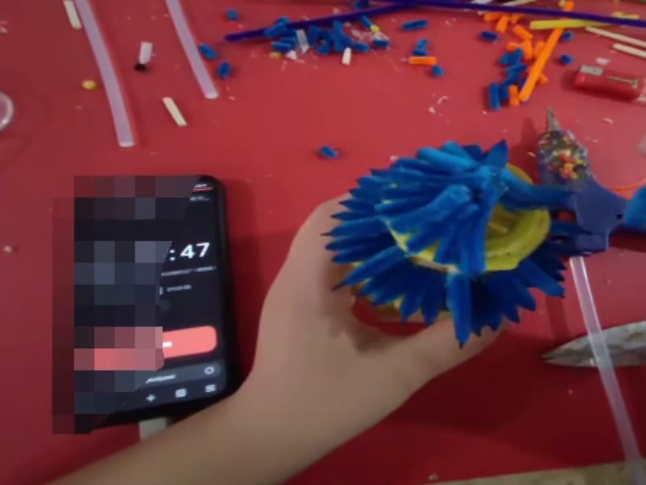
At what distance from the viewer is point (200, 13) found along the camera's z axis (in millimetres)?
319

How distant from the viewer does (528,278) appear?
0.146 m

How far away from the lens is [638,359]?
0.749 ft

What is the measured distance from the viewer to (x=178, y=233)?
0.271 m

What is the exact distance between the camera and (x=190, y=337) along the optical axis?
260 millimetres

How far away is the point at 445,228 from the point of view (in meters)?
0.120

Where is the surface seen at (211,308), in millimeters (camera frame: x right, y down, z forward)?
(-54, 44, 265)

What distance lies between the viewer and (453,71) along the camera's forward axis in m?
0.285

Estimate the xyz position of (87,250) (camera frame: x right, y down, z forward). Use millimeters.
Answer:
(-117, 3, 273)

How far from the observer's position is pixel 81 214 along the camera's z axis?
26.9cm

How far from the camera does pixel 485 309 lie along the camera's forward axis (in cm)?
14.8

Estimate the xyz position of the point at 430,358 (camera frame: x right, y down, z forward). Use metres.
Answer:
(0.041, 0.057, 0.173)
